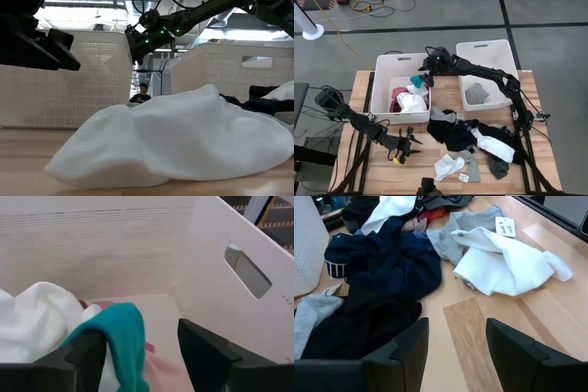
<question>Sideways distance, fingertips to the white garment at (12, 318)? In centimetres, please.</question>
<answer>Left 11.6 centimetres.</answer>
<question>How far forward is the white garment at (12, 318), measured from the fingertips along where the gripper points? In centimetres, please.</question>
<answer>About 5.4 centimetres.</answer>
